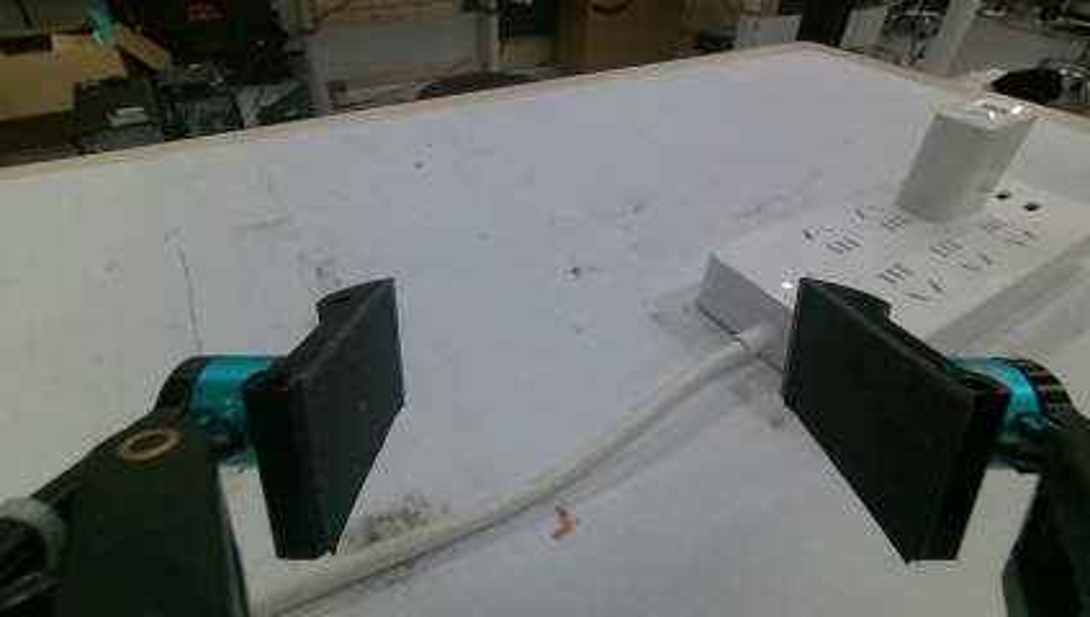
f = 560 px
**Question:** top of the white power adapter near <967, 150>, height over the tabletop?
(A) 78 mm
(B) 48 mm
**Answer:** (A) 78 mm

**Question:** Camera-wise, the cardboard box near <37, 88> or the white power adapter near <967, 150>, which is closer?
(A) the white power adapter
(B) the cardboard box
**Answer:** (A) the white power adapter

